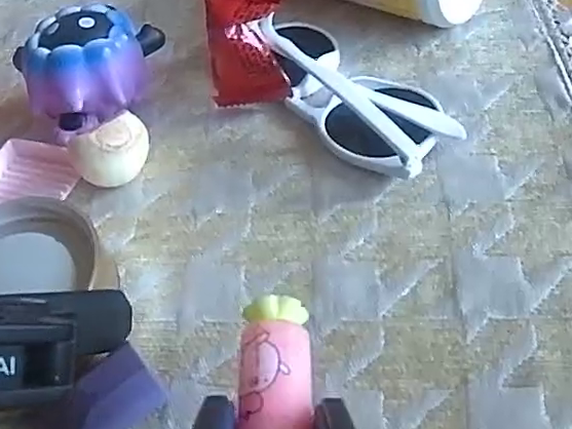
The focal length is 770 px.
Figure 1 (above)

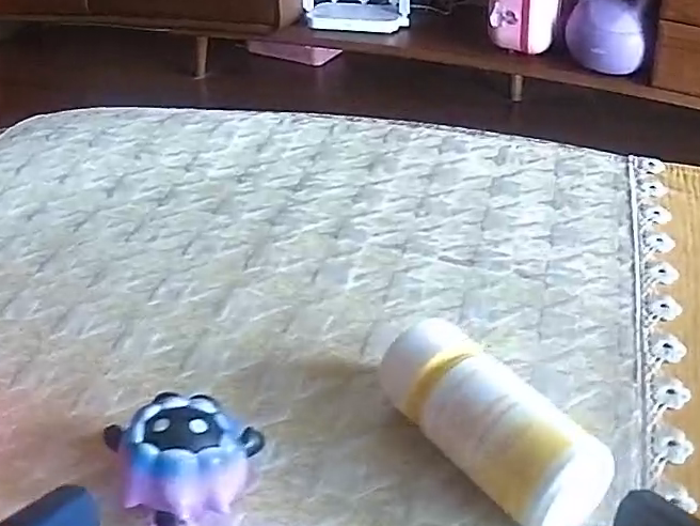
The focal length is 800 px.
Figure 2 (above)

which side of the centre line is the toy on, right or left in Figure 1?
Left
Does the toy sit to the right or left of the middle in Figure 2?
Left
